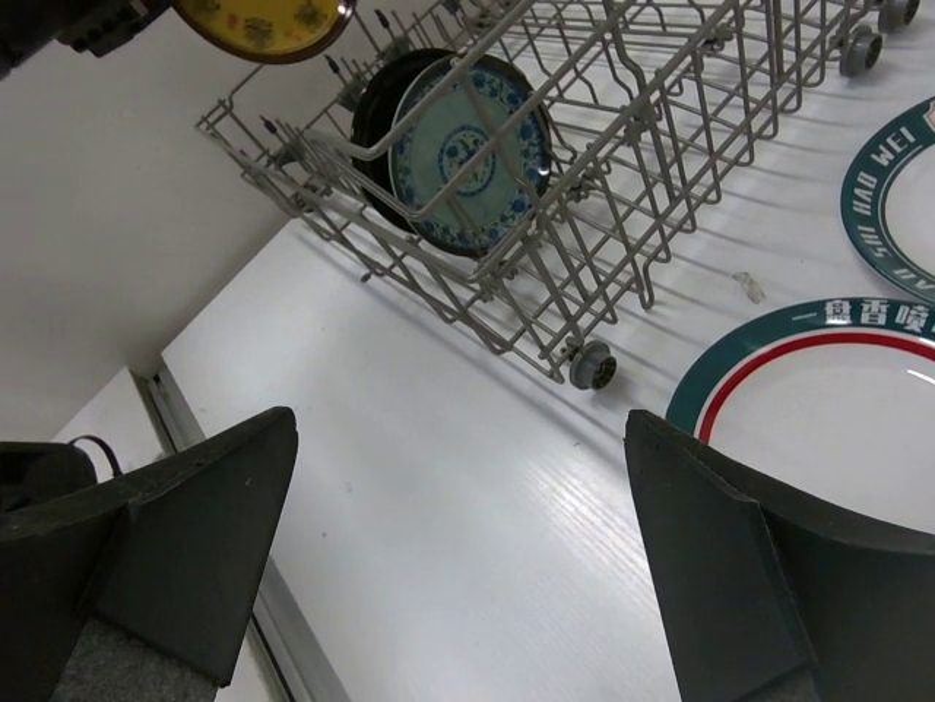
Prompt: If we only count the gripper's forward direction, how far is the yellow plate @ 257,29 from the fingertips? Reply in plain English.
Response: The approach-axis offset between the TCP and the yellow plate @ 257,29 is 367 millimetres.

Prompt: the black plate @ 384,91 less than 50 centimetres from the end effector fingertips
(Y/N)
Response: Y.

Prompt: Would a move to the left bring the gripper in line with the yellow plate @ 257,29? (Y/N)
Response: Y.

